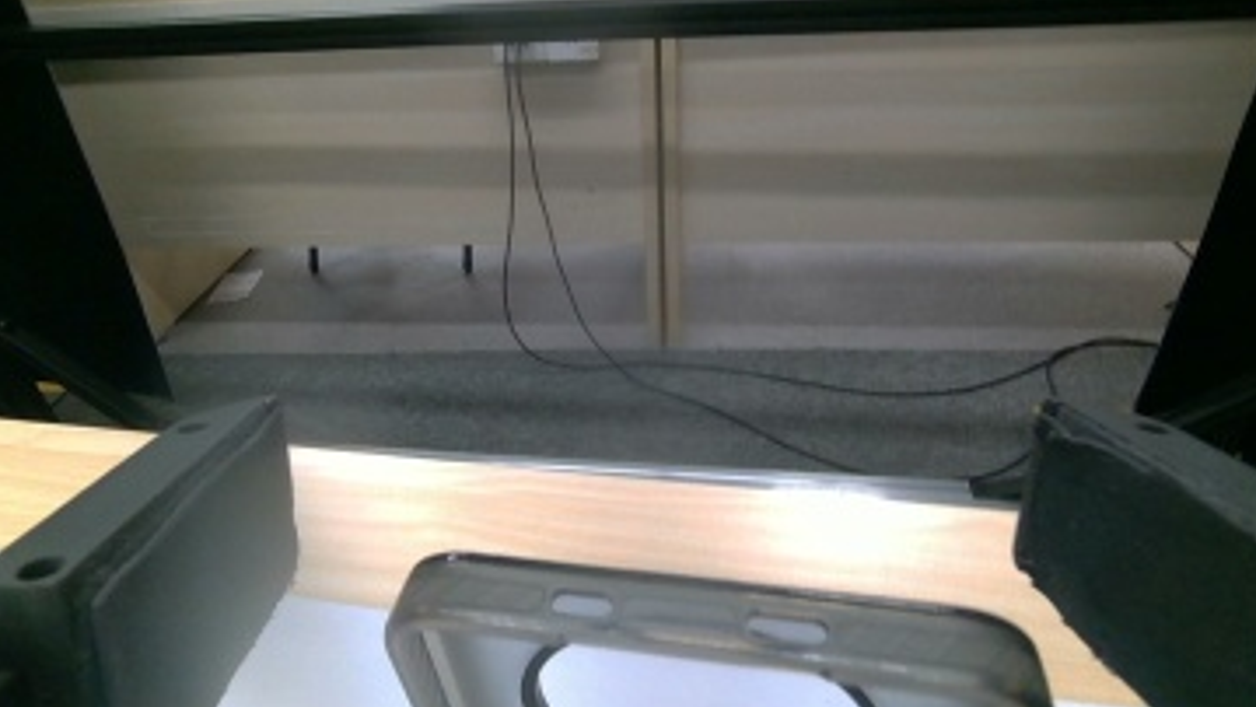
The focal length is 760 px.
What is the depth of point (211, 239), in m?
1.569
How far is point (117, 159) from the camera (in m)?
1.480
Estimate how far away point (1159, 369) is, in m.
1.013
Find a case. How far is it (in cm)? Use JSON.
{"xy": [925, 673], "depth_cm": 8.3}
